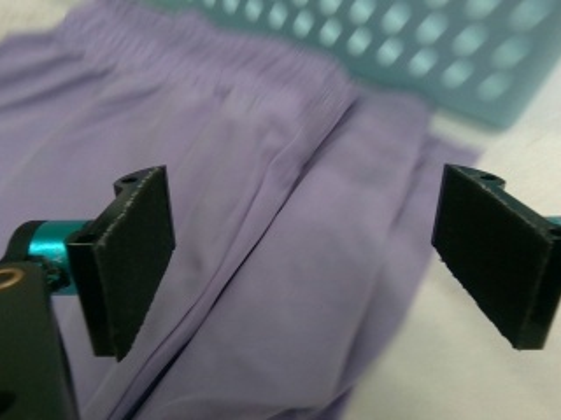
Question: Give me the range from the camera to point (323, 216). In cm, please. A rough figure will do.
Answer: 13 cm.

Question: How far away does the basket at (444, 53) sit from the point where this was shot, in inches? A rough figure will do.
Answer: 6 in.

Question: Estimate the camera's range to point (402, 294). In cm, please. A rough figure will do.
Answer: 13 cm.

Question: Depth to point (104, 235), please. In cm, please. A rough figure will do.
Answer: 7 cm.

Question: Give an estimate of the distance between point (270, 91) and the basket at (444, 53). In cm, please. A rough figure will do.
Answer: 7 cm.

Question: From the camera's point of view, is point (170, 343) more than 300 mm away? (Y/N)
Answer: N.

